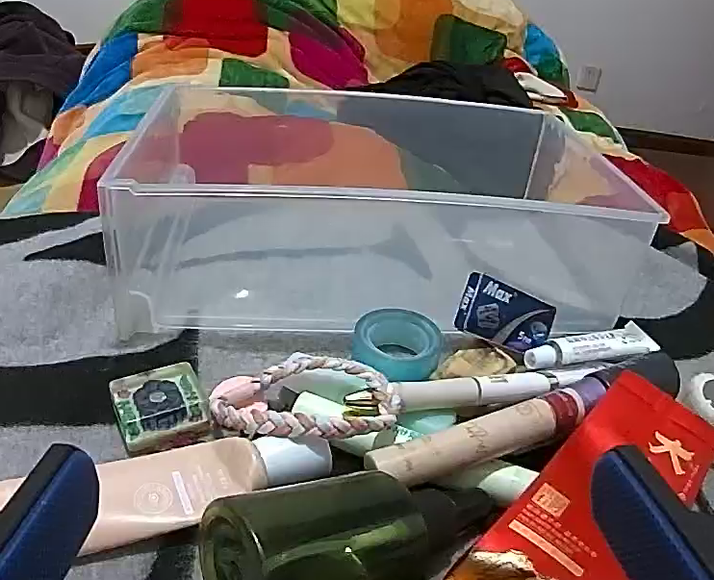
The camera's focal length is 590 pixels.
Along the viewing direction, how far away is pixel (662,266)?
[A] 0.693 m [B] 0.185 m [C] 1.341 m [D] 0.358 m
D
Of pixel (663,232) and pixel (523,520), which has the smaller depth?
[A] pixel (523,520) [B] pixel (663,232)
A
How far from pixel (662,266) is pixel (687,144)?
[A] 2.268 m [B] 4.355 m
A
